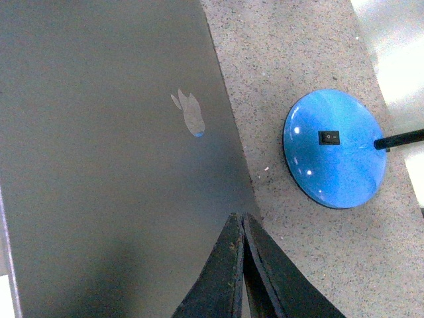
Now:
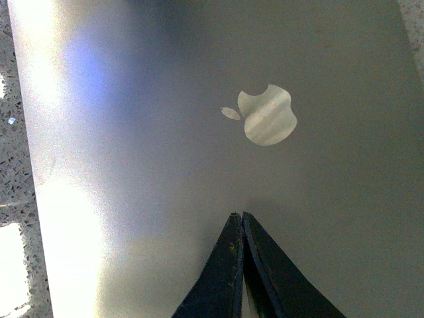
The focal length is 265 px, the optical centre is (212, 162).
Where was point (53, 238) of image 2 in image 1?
out of view
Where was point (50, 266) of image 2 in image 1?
out of view
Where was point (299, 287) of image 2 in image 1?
on the gripper
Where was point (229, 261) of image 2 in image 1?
on the gripper
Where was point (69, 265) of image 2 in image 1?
out of view
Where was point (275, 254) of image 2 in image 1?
on the gripper
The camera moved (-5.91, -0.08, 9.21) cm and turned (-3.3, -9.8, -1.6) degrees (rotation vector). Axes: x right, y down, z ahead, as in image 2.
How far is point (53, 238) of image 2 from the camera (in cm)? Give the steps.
Same point in image 1: out of view, so can't triangulate
Depth ≈ 10.1 cm
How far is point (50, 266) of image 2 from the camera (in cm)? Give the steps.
Same point in image 1: out of view, so can't triangulate
Depth ≈ 10.1 cm
